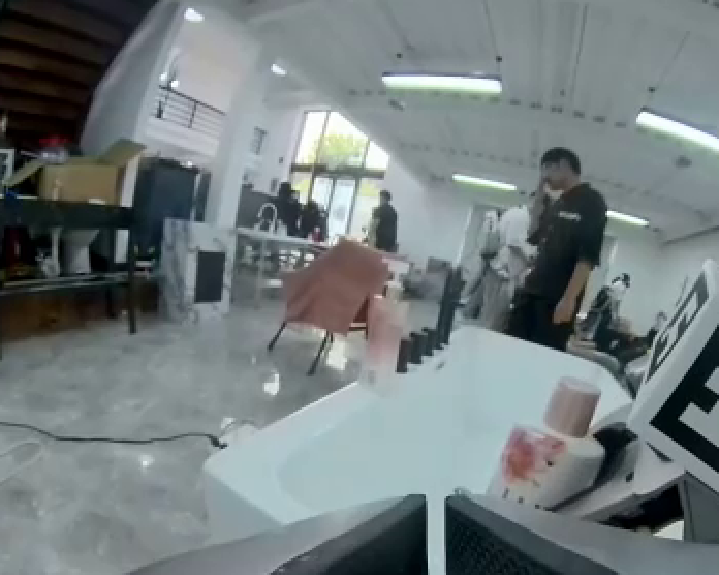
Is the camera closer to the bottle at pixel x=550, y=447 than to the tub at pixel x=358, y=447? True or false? True.
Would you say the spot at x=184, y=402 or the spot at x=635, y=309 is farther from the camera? spot at x=635, y=309
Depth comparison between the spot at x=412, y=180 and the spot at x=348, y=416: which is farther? spot at x=412, y=180
